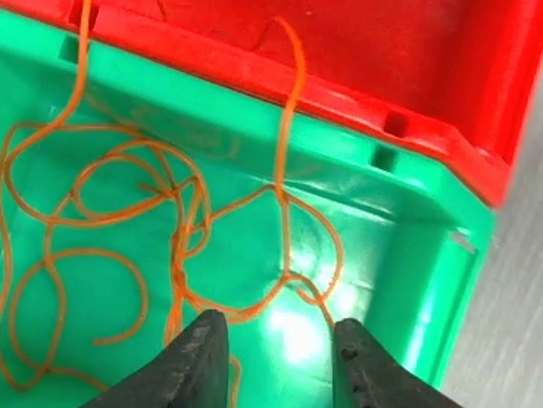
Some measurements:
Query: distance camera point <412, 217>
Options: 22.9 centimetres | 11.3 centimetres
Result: 22.9 centimetres
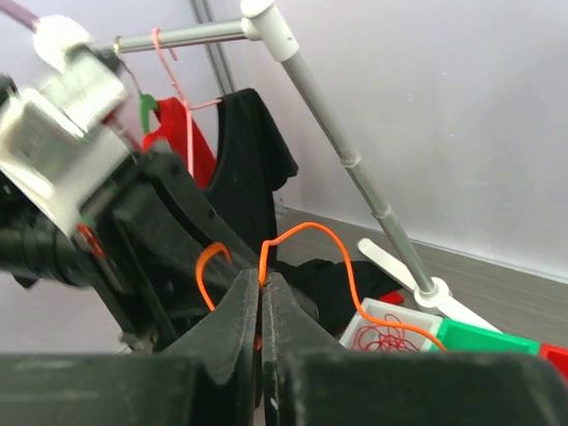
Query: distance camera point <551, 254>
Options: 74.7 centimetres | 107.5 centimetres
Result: 74.7 centimetres
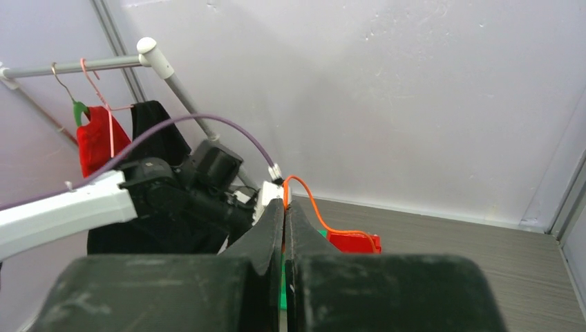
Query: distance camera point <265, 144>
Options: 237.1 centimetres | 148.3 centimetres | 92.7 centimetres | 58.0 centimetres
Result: 92.7 centimetres
